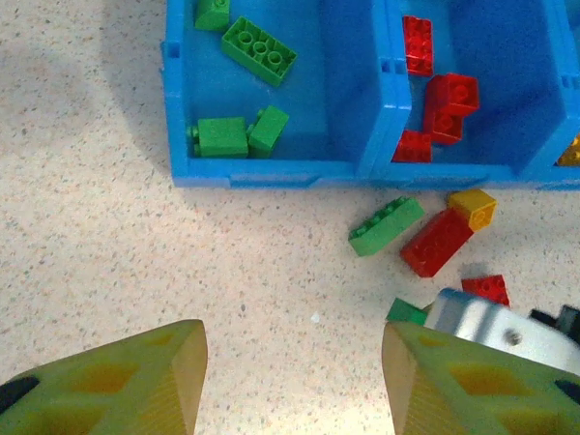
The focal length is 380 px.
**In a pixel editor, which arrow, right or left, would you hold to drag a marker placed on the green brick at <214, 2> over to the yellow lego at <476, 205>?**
Right

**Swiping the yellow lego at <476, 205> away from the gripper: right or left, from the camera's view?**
Right

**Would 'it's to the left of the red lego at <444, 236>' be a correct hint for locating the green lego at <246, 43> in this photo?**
Yes

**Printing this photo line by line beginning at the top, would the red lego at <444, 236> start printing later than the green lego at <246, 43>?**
Yes

